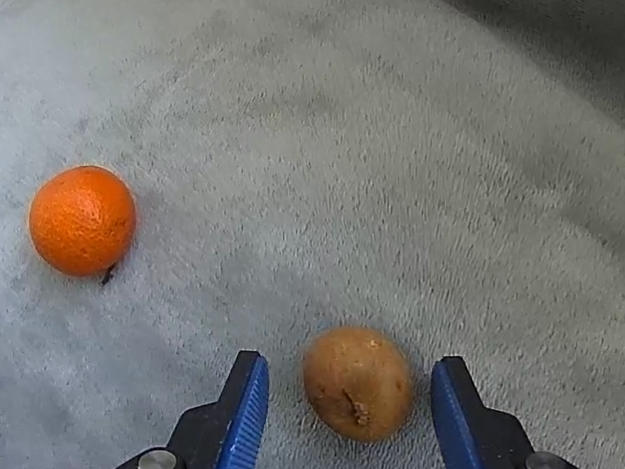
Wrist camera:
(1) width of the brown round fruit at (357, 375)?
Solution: Roughly 2.5 cm.
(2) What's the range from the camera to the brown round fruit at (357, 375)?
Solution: Roughly 11.4 cm.
